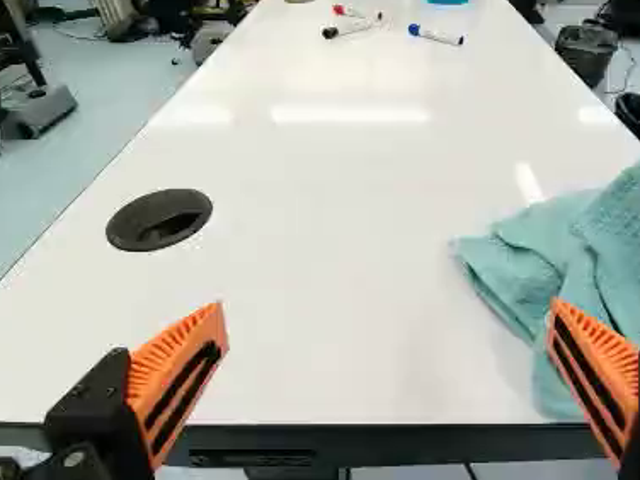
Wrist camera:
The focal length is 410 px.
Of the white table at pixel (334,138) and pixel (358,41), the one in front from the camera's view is the white table at pixel (334,138).
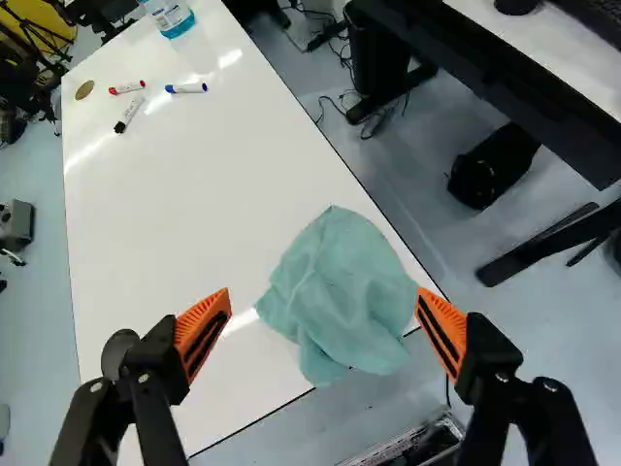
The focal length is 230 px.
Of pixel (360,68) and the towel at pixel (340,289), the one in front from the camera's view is the towel at pixel (340,289).
